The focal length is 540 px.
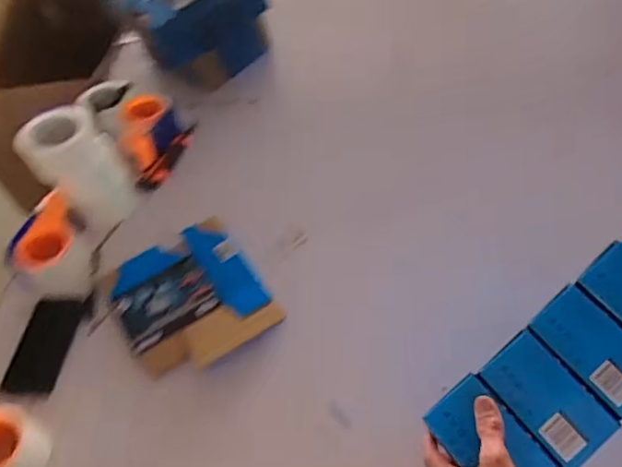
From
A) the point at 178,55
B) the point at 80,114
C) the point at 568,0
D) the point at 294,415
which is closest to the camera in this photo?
the point at 294,415

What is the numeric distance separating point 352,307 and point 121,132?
0.527 meters

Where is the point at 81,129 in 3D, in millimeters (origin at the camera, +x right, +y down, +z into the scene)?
(-348, -158, 846)

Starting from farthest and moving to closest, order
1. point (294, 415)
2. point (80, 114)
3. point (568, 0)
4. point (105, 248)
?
point (568, 0) > point (105, 248) > point (80, 114) > point (294, 415)

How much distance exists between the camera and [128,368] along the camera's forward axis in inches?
30.51

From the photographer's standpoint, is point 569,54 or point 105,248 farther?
point 569,54

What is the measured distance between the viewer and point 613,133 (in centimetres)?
142.1

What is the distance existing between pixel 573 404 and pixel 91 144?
2.477 feet

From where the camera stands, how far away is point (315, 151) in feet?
2.565

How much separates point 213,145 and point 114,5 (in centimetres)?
38.1

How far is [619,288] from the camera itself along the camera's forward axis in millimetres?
524

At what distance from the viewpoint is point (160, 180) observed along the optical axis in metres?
0.983

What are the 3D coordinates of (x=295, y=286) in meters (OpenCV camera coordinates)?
(-0.028, 0.097, 0.982)

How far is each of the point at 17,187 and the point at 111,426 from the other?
0.940 metres

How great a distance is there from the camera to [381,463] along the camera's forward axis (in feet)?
2.191

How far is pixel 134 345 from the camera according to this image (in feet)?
2.619

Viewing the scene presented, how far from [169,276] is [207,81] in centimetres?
54.1

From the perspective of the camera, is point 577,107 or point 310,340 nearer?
point 310,340

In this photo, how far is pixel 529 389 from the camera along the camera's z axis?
49.9cm

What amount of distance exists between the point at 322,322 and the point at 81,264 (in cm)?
42.3

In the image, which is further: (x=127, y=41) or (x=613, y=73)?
(x=613, y=73)

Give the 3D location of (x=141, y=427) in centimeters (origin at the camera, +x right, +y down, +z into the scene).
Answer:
(-22.5, 25.9, 73.3)

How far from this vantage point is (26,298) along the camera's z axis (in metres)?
0.907
